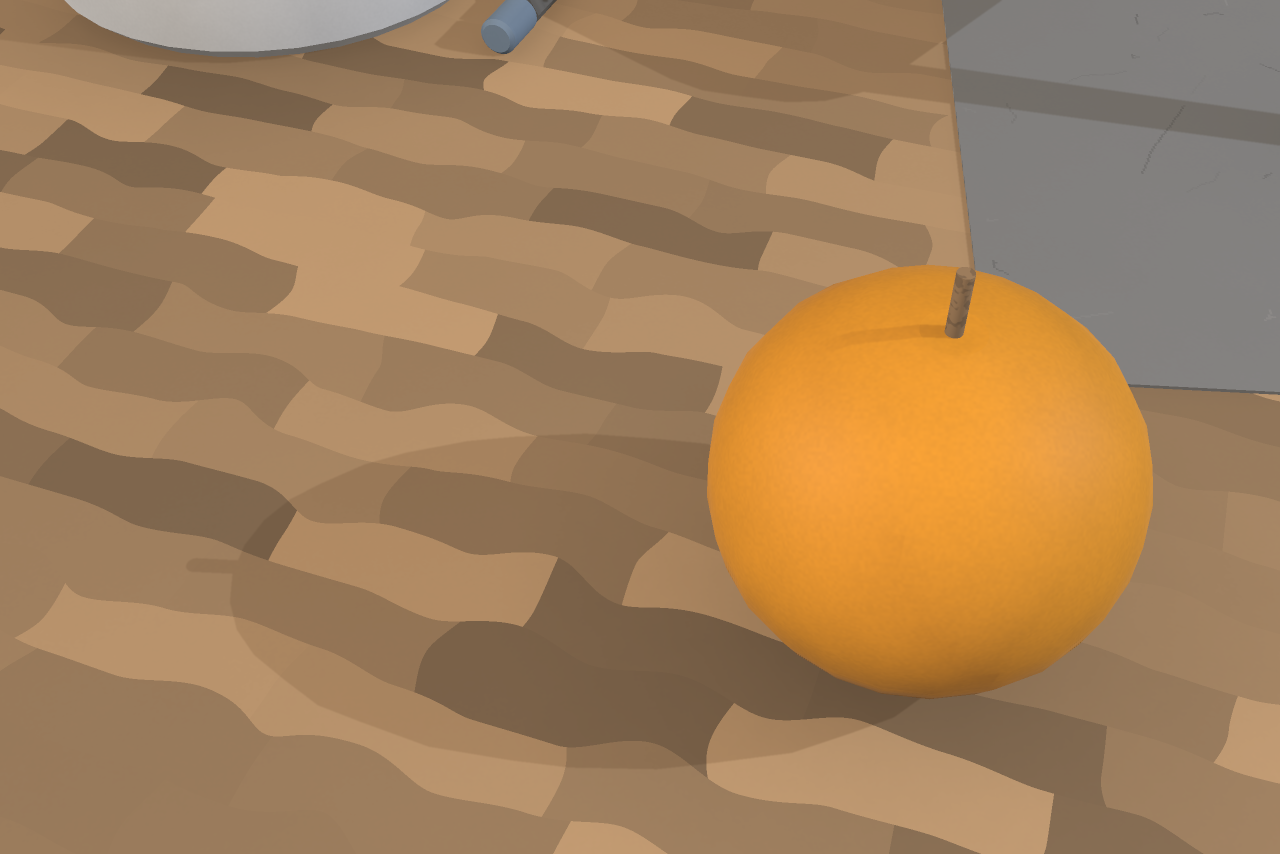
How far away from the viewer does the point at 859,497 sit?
0.183 m

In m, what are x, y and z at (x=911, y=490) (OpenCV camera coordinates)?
(0.034, 0.008, 0.181)

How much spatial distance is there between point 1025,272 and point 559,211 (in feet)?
0.317

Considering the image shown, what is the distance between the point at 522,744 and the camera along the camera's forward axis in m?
0.214

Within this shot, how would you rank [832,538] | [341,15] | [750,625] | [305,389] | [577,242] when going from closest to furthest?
[832,538], [750,625], [305,389], [577,242], [341,15]

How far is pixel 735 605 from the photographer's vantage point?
0.761 ft

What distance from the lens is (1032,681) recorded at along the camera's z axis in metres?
0.222

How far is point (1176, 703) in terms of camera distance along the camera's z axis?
21.9 centimetres

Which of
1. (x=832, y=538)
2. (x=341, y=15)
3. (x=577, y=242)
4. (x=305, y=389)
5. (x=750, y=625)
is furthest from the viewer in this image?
(x=341, y=15)

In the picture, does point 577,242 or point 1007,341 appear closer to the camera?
point 1007,341

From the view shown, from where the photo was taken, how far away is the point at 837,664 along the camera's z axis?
19.9 cm

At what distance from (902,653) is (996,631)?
13 millimetres

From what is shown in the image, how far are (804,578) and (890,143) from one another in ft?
0.516

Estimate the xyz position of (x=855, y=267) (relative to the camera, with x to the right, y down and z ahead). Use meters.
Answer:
(0.044, -0.032, 0.290)

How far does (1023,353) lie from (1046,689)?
6.1 cm

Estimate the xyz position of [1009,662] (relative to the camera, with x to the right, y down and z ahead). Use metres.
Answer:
(0.049, 0.031, 0.191)

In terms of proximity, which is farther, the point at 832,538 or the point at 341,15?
the point at 341,15

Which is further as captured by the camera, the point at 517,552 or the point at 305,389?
the point at 305,389

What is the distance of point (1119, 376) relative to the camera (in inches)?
7.79

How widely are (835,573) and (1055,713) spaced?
5.5cm

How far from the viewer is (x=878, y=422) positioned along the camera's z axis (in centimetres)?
18.4

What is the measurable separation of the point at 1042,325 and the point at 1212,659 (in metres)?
0.068

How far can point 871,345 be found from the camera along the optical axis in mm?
190
